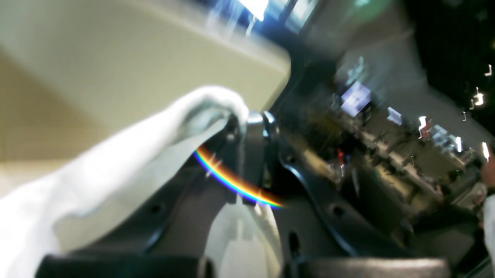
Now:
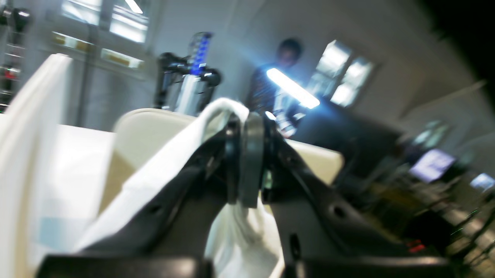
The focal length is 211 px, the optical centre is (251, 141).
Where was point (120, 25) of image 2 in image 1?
out of view
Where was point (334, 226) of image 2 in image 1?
on the gripper
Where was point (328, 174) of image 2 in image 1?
[275, 77]
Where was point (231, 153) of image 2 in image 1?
moved
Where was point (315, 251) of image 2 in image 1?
on the gripper
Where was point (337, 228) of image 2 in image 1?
on the gripper
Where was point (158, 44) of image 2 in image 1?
out of view
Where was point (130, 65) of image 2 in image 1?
out of view
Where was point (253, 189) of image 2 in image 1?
moved
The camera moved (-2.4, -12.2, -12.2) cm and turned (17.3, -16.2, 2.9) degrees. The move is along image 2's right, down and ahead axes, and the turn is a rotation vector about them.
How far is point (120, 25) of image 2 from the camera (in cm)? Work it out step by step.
In image 1: out of view, so can't triangulate
Depth ≈ 199.9 cm
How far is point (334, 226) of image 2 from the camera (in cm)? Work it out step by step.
In image 1: it moves with the camera, so can't triangulate
Depth ≈ 5.6 cm
